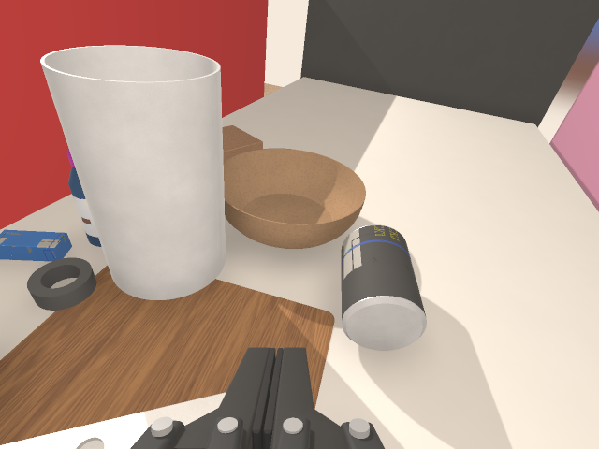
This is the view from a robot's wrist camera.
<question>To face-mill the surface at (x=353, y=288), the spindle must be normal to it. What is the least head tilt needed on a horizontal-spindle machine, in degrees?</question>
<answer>33</answer>
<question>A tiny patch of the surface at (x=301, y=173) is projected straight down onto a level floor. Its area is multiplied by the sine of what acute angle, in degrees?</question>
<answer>28</answer>
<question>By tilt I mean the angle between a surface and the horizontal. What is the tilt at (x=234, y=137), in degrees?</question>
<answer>0</answer>
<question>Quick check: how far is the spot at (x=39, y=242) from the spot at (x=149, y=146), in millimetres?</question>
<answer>216</answer>
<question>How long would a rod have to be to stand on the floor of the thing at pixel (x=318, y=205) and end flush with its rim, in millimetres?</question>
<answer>61</answer>
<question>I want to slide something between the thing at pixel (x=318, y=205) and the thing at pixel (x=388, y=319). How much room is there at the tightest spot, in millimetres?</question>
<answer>14</answer>
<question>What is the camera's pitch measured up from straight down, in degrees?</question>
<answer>54</answer>
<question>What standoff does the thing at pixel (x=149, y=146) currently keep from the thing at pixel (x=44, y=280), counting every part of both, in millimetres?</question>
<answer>14</answer>
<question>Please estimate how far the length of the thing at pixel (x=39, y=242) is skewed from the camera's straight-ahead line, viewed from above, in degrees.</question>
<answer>82</answer>
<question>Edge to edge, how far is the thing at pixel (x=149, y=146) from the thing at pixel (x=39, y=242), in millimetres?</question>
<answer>52</answer>
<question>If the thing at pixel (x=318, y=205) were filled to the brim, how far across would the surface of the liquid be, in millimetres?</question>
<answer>193</answer>
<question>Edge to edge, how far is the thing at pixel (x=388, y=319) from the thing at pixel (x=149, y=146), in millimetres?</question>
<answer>131</answer>
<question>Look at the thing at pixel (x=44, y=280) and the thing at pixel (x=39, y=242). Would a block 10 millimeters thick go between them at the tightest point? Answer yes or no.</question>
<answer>yes</answer>
